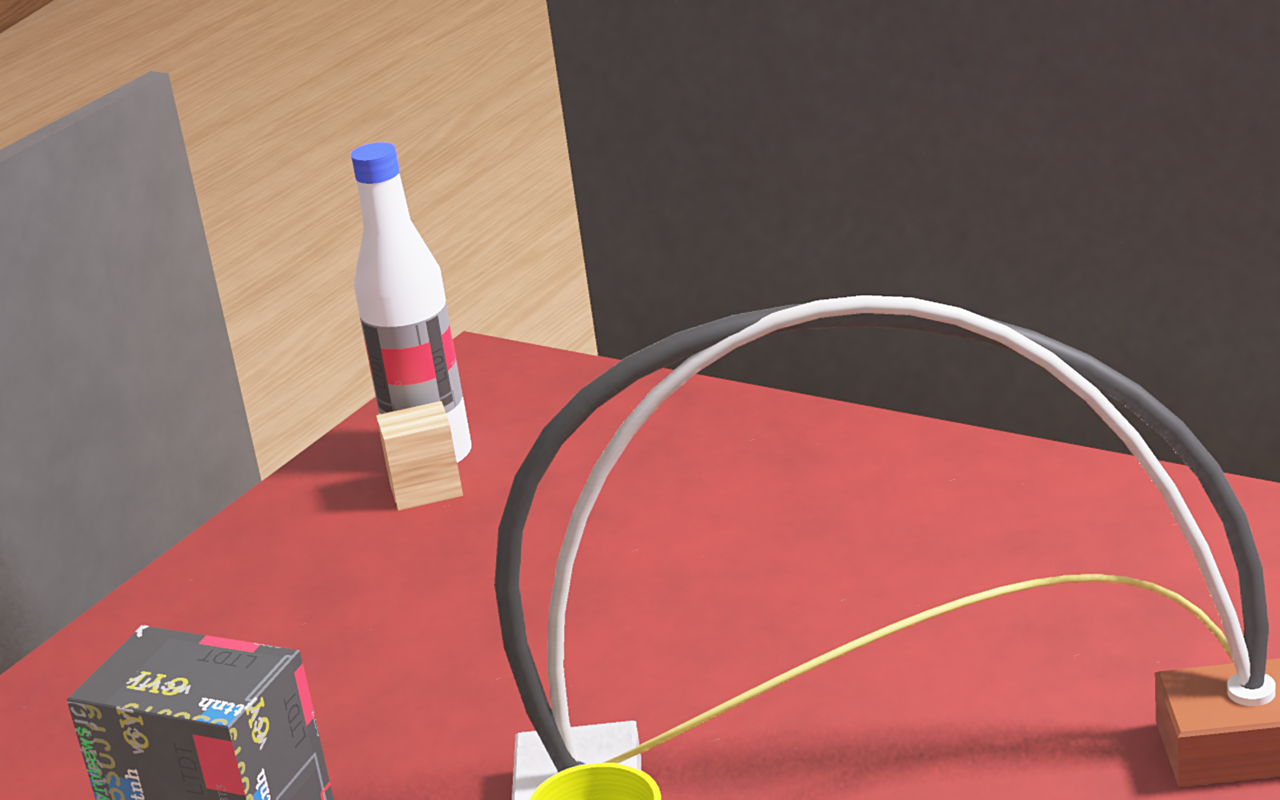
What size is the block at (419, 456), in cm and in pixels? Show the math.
True size ≈ 6.6 cm
Edge pixels: (410, 408), (429, 502)
Size in pixels = √((429 - 410)² + (502 - 408)²) = 96 px
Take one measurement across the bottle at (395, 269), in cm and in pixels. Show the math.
True size ≈ 18.5 cm
Edge pixels: (371, 144), (421, 405)
Size in pixels = √((421 - 371)² + (405 - 144)²) = 266 px
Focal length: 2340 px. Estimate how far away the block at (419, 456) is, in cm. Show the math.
Distance from the camera = focal length · true size / size in pixels = 2340 · 6.6 / 96 = 160.9 cm
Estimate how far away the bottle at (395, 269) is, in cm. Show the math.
Distance from the camera = focal length · true size / size in pixels = 2340 · 18.5 / 266 = 162.7 cm
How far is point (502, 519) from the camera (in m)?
1.201
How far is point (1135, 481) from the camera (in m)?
1.517
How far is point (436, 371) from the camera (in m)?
1.612
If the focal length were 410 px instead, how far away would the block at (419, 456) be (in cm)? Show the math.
Distance from the camera = focal length · true size / size in pixels = 410 · 6.6 / 96 = 28.2 cm
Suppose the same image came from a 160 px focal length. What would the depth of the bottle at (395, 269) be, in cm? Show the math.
Distance from the camera = focal length · true size / size in pixels = 160 · 18.5 / 266 = 11.1 cm
